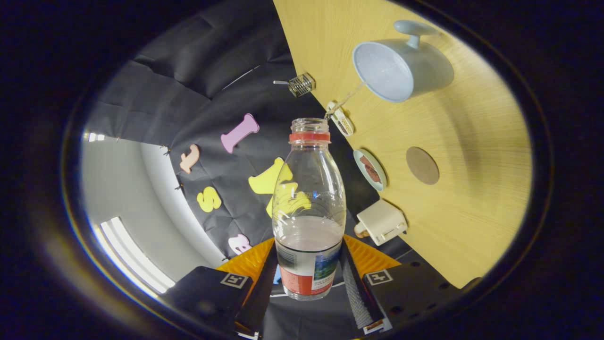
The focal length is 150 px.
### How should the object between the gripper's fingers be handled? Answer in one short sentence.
Hold it upright and don't squeeze it too hard, as it is thin plastic with an open top.

### Range to the round brown coaster at 422,165? No need to be exact.
27 centimeters

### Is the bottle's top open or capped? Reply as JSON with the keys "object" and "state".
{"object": "bottle", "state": "open"}

### Which sits in front relative to the camera, the cream box-shaped appliance at 381,220 or pixel 252,225?
the cream box-shaped appliance at 381,220

### From the camera, how far is pixel 398,171? No need to be exact.
39 centimeters

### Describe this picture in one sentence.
A gripper with orange and black fingers holds a clear plastic bottle in front of a light wooden surface with a pale blue cup and other small items, beside a black sheet scattered with colourful shapes.

### what is distance of pixel 416,209 to the camera
No need to be exact.
39 centimeters

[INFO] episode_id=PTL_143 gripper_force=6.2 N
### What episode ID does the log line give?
PTL_143

